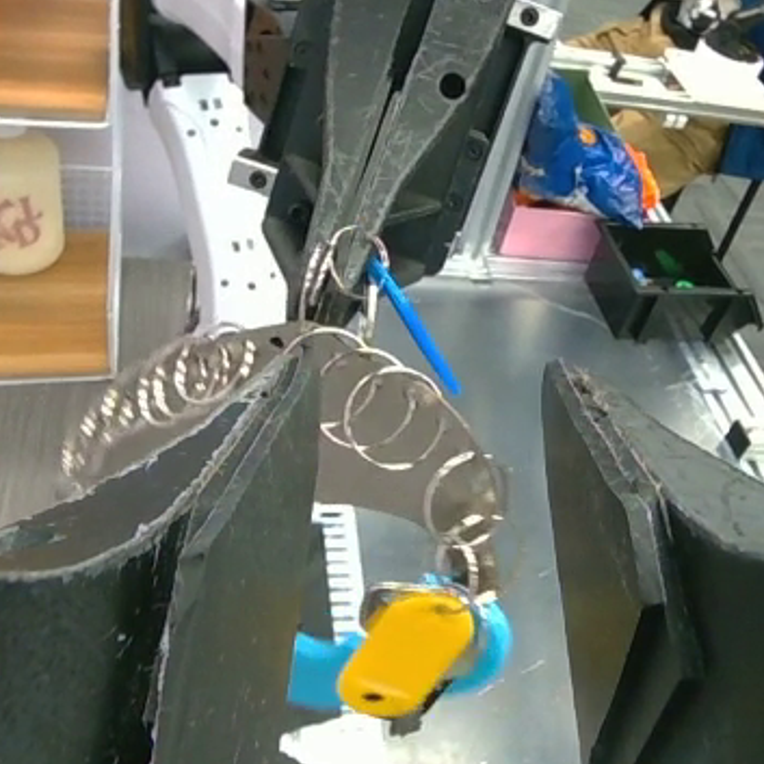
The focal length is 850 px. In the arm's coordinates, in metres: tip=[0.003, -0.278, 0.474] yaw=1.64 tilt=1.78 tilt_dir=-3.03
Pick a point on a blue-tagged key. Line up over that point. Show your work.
Blue-tagged key: pixel (377, 269)
Spot straight below the gripper: (344, 681)
Offset right in the image ≈ -0.010 m, after correcting for the viewing angle (in raw pixels, the point is right of the landing spot)
Offset up in the image ≈ 0.063 m
Image right, in the arm's axes = (cos(yaw), sin(yaw)) = (cos(1.64), sin(1.64)) = (-0.069, 0.998)
Image up, in the arm's axes = (-sin(yaw), cos(yaw)) = (-0.998, -0.069)
Move = offset right · image right + offset up · image up = -0.010 · (-0.069, 0.998) + 0.063 · (-0.998, -0.069) = (-0.062, -0.014) m
New position = tip + move = (0.003, -0.278) + (-0.062, -0.014) = (-0.059, -0.292) m
Distance to move = √((-0.062)² + (-0.014)²) = 0.064 m
Lined up to begin with (within 0.02 m)? 0.064 ≥ 0.02, so no
